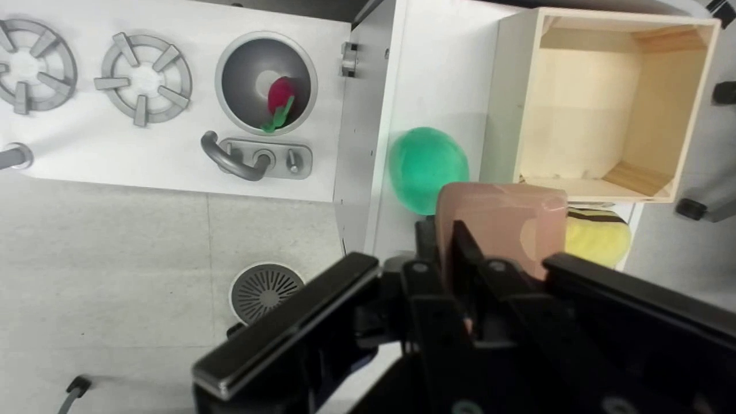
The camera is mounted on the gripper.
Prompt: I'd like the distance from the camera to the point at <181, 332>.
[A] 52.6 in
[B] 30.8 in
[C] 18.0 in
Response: A

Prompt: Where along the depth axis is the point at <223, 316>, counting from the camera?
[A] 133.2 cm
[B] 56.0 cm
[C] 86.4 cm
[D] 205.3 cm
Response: A

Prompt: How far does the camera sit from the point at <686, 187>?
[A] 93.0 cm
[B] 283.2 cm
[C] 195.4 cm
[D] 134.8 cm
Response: D

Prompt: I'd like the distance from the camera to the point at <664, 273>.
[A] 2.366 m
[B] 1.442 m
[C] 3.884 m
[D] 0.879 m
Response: B

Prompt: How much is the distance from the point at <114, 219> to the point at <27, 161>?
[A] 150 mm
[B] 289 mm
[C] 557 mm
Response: C

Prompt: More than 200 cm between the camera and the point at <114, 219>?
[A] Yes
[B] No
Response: B

